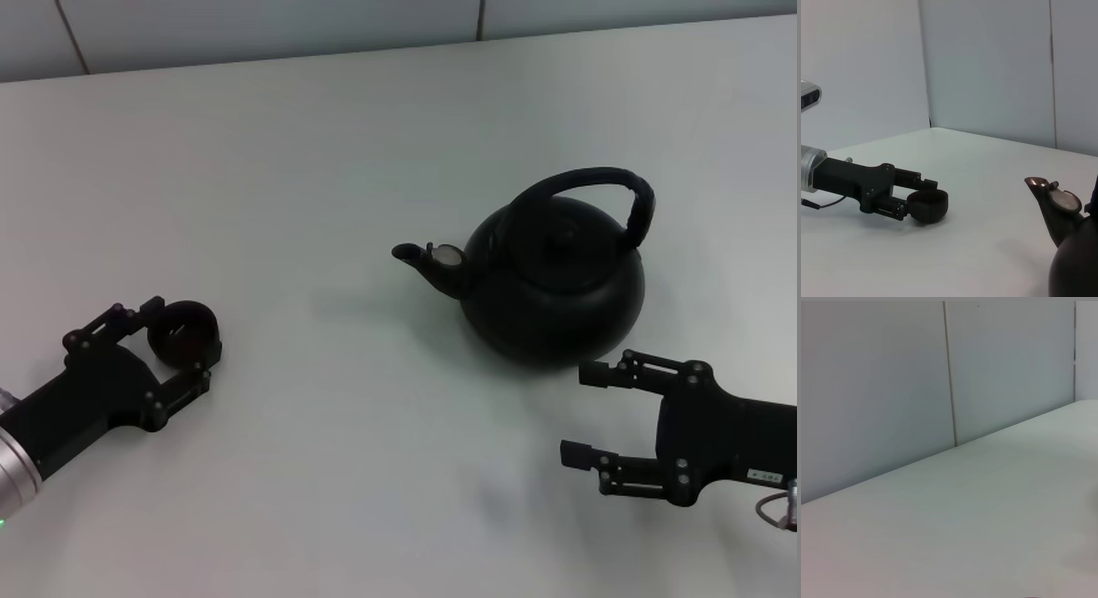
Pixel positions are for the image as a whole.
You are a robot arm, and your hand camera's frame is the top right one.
**Question:** I'm wondering whether the teacup at (928, 205) is less wide than 3 centimetres. (yes/no)
**Answer:** No.

